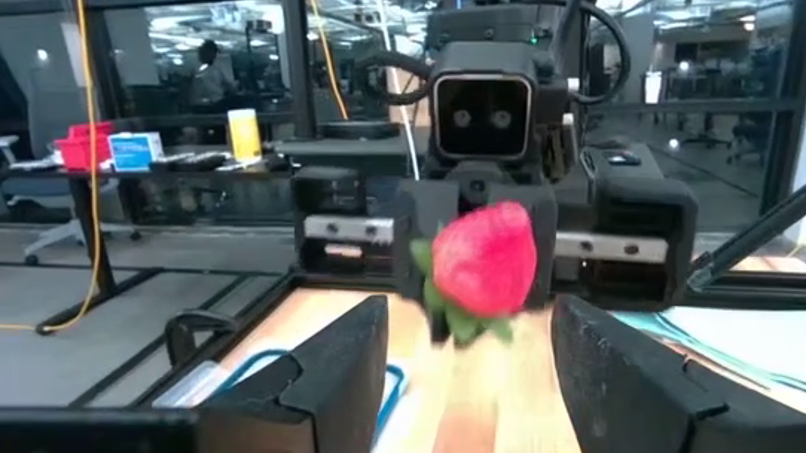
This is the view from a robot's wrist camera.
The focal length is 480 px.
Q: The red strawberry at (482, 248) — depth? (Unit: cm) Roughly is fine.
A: 14 cm or so.
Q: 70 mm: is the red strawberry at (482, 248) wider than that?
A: no
